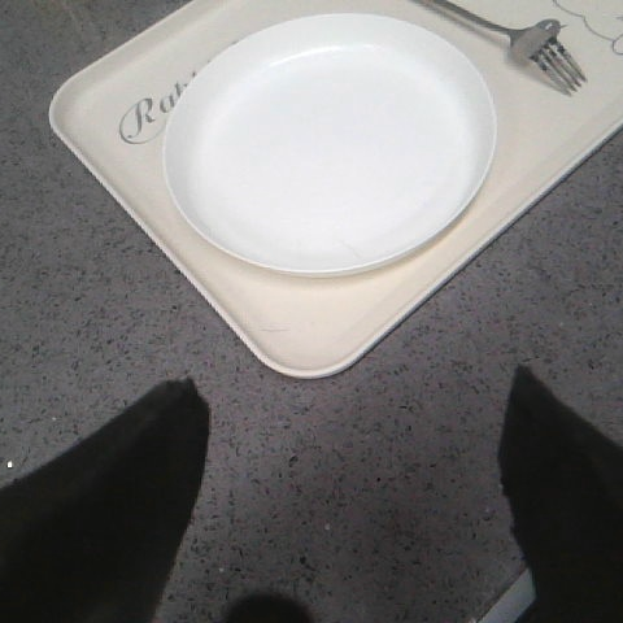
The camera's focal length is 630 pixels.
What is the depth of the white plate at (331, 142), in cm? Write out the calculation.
Real size ≈ 18.3 cm
Opposite edges: (165, 168), (494, 121)
Apparent size = √((494 − 165)² + (168 − 121)²) = 332 px
Depth = focal length × real size / apparent size = 630 × 18.3 / 332 = 34.7 cm
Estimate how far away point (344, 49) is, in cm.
40.1
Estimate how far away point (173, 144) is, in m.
0.36
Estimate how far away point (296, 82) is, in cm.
39.5
